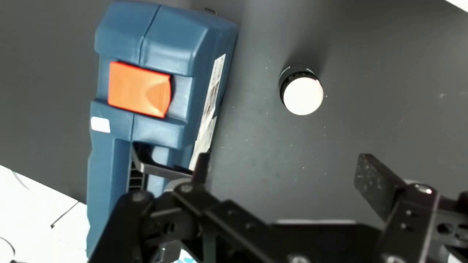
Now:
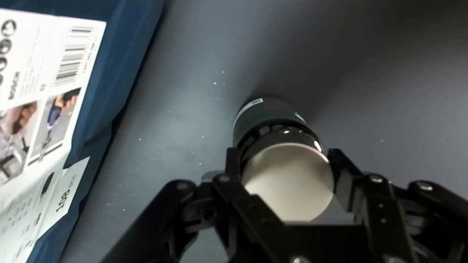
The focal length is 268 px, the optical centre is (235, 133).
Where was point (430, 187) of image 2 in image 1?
on the gripper
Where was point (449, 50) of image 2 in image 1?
[389, 16]
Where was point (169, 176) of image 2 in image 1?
[252, 123]
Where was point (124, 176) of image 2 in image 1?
[229, 129]
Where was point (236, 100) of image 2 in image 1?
[277, 72]
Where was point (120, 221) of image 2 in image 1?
[231, 156]
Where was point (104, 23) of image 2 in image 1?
[224, 54]
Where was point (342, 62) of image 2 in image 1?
[330, 38]
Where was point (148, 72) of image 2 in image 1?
[232, 70]
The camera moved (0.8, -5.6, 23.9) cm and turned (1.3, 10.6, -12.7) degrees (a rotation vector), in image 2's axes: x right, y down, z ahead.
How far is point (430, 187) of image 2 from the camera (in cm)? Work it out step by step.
Same point in image 1: it moves with the camera, so can't triangulate
Estimated depth ≈ 11.4 cm
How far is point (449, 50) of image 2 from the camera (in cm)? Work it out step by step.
Same point in image 1: (389, 16)
Lens distortion: small
Corrected for the turn = (389, 16) rotated by (-1.3, -10.6, 12.7) degrees = (347, 61)
Parallax in x = 347 - 449 = -102 px
Pixels from centre = 347 - 235 = 112 px
Depth = (focal length · move right - pixels from centre · move ahead) / parallax = (268 · 0.8 - 112 · 23.9) / (-102) = (214.4 - 2676.8) / (-102) = -2462.4 / (-102) = 24.1 cm
